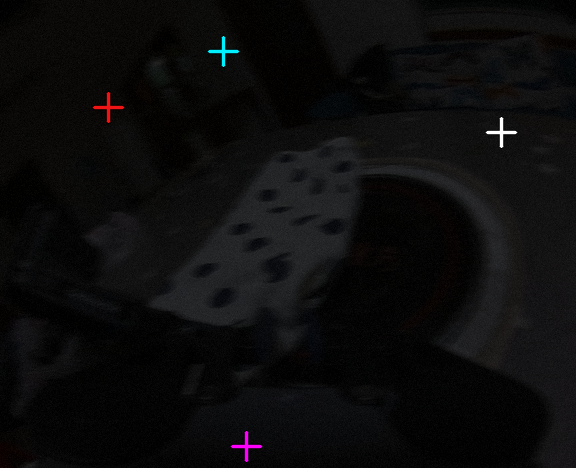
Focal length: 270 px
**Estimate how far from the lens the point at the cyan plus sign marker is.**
2181 millimetres from the camera.

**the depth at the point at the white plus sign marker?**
241 millimetres, roughly.

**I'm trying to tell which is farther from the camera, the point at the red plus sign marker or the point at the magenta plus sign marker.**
I'd go with the point at the red plus sign marker.

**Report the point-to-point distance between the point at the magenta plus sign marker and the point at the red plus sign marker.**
It comes to 5267 millimetres.

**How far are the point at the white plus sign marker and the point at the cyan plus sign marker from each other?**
Close to 2861 millimetres.

